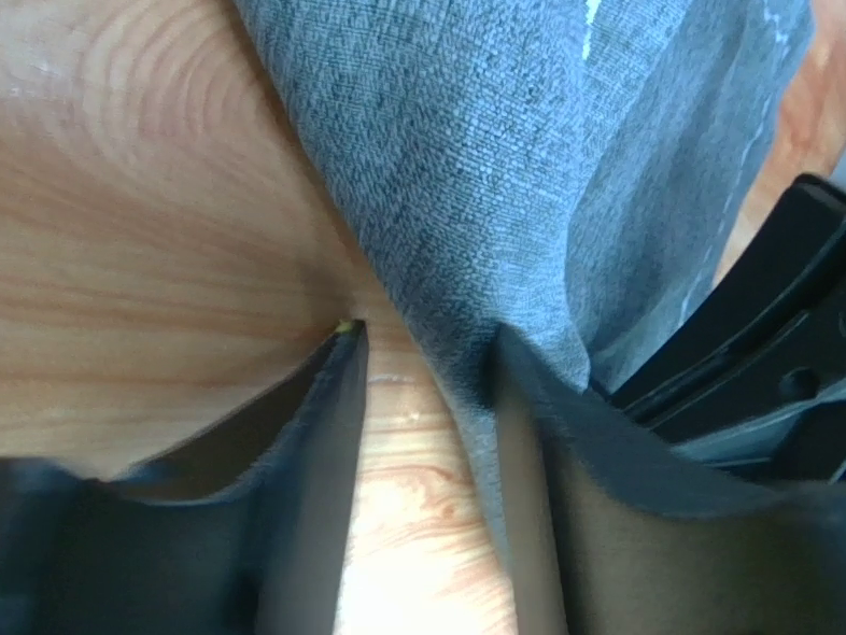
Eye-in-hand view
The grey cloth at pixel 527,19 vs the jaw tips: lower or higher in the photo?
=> higher
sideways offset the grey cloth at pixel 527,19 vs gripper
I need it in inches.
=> right 0.7 in
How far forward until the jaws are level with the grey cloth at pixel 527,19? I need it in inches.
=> 1.2 in
